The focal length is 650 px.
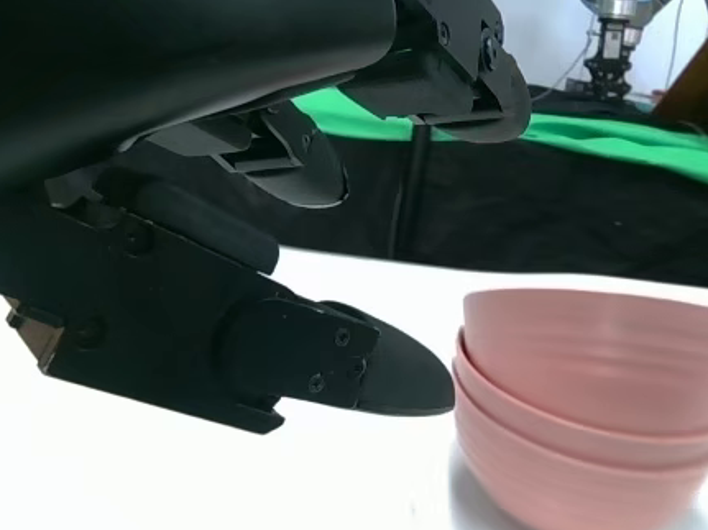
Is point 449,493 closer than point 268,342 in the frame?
No

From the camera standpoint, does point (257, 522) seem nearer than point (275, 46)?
No

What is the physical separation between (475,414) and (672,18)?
1914mm

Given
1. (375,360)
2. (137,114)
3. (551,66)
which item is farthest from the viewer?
(551,66)

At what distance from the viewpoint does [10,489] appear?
268 millimetres

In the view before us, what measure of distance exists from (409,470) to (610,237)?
25.66 inches

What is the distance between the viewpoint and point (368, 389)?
12.2 cm

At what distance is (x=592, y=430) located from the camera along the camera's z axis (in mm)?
223

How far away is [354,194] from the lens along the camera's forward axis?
0.840m

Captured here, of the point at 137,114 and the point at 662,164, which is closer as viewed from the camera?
the point at 137,114

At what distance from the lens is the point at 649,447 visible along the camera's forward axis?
0.723ft

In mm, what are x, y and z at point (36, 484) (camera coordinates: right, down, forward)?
(-124, 86, 272)

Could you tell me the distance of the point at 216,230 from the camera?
0.105 m

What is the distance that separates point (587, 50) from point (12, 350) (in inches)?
48.34

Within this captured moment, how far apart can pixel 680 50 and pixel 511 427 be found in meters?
1.920

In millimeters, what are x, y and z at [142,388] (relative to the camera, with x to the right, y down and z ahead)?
(-29, 17, 93)

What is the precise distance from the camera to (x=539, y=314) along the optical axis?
243mm

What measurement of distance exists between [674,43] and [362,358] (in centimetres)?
202.5

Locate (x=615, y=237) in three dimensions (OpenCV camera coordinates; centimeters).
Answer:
(35.3, -3.8, 85.5)

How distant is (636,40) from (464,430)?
1.267 meters

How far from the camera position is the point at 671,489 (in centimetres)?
23.0

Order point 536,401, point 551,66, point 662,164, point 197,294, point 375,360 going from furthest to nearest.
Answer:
point 551,66
point 662,164
point 536,401
point 375,360
point 197,294

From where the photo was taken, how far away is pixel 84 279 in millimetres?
86
